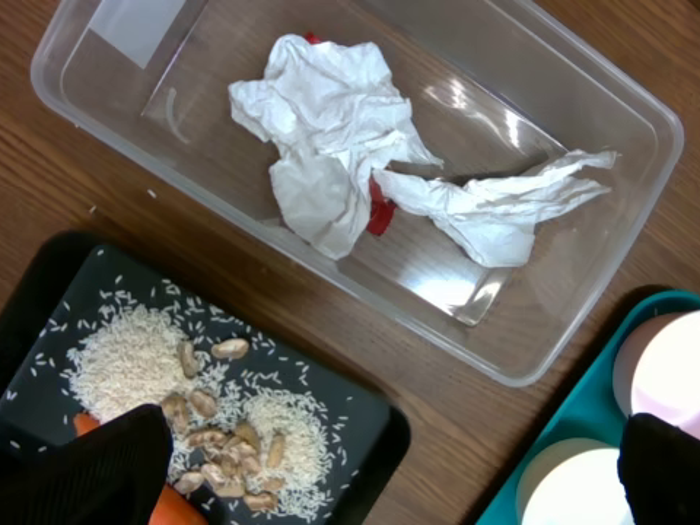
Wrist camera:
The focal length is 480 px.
Operator: Looking at this photo, what's the depth of the black tray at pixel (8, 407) (mm)? Format: JSON
Robot: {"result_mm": 330}
Operator: Estimate the left/right move needed to align the gripper with the black tray. Measure in mm. Format: JSON Use signs: + is right.
Robot: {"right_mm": -273}
